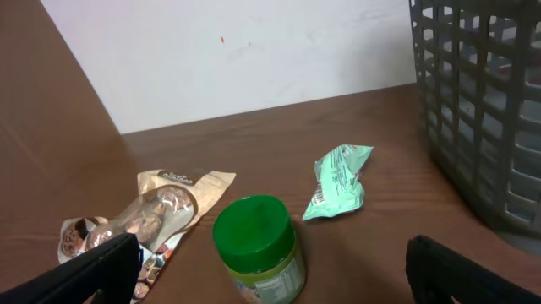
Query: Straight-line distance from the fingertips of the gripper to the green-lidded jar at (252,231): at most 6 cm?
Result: No.
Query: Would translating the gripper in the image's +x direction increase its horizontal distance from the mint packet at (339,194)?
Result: No.
